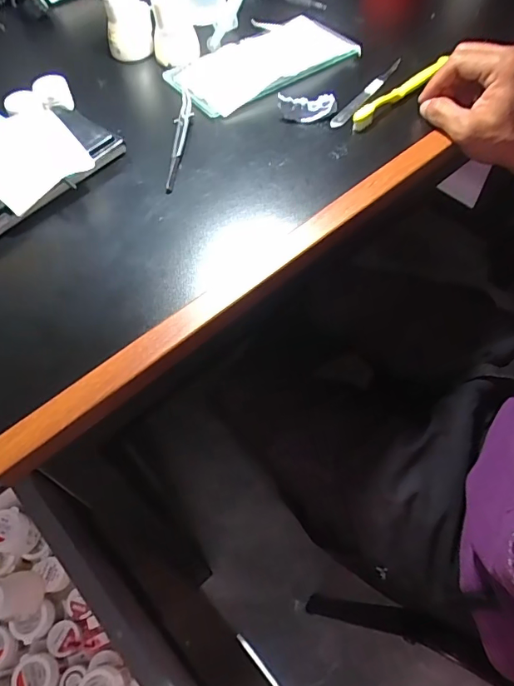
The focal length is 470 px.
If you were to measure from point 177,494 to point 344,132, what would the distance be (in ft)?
2.712

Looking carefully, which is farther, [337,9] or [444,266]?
[444,266]

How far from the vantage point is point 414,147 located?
0.434 meters

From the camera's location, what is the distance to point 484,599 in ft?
1.530

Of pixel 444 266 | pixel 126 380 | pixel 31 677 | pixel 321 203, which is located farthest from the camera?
pixel 444 266

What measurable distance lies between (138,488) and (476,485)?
734mm

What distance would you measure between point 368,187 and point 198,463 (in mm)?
799

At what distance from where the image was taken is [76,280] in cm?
37.3

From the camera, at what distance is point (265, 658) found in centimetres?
90.6

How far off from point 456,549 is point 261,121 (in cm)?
48.0

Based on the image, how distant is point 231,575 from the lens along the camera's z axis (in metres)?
0.993

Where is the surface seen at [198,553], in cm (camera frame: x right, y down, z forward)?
(-12.5, 44.7, 100.1)

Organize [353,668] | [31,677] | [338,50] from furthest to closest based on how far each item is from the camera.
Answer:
1. [353,668]
2. [338,50]
3. [31,677]

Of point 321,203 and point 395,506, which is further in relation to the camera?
point 395,506

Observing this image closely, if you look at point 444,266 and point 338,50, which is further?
point 444,266

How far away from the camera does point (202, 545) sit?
3.314 ft

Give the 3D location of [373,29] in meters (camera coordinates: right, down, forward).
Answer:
(0.141, -0.378, 0.567)

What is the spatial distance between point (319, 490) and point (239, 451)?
21.53 inches

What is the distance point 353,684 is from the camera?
876 millimetres

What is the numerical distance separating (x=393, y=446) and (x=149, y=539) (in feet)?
2.173

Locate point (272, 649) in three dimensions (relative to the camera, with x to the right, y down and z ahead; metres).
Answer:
(0.030, 0.597, 0.916)

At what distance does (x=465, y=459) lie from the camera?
509mm

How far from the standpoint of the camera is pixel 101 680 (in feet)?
1.543
